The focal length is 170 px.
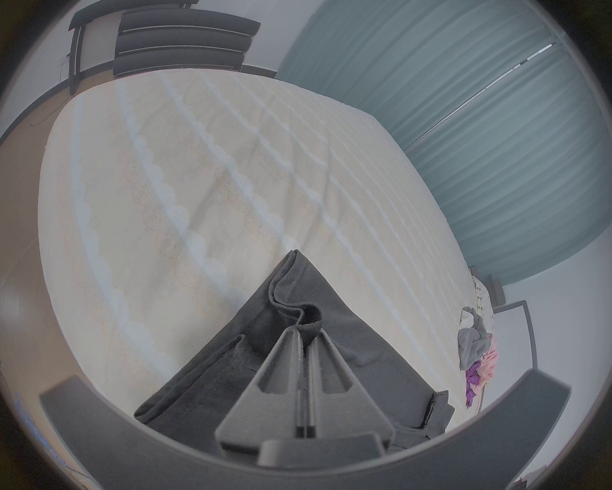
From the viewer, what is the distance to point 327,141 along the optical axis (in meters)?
0.320

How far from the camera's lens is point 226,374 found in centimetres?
9.2

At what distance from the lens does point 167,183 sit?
0.122 m

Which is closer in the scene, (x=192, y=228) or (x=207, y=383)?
(x=207, y=383)

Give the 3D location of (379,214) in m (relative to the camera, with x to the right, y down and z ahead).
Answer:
(0.146, -0.061, 0.310)

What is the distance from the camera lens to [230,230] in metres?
0.144

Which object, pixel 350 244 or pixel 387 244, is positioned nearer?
pixel 350 244

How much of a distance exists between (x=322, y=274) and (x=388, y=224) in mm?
218

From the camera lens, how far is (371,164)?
40.8cm

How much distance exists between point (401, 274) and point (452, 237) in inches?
39.54

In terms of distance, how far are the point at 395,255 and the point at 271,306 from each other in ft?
0.844

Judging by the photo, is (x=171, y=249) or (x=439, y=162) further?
(x=439, y=162)

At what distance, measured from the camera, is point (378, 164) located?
1.472 feet

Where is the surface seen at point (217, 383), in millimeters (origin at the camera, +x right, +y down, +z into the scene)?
(-61, 96, 85)

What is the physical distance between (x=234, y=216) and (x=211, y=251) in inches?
1.61

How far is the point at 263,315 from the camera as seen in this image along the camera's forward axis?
0.125 meters

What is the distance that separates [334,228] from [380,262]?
0.342 ft

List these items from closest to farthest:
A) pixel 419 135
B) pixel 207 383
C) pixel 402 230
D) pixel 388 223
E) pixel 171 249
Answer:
pixel 207 383
pixel 171 249
pixel 388 223
pixel 402 230
pixel 419 135

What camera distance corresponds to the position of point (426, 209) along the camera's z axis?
60.8cm

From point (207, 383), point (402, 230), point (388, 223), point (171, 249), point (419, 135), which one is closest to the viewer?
point (207, 383)

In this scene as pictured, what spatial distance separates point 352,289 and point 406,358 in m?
0.167

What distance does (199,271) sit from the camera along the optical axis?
0.385 feet

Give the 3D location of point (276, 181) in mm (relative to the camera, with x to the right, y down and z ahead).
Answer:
(-36, -80, 196)
